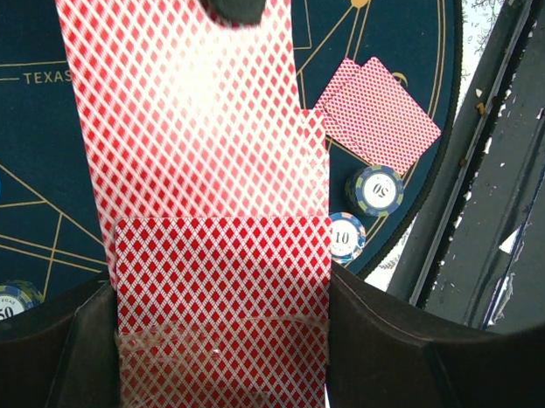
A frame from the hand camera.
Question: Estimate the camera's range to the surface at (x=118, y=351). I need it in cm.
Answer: 10.1

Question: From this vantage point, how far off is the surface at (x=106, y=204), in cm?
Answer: 9.7

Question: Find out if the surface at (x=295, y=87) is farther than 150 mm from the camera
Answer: No.

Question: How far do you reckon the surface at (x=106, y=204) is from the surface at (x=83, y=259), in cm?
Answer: 20.1

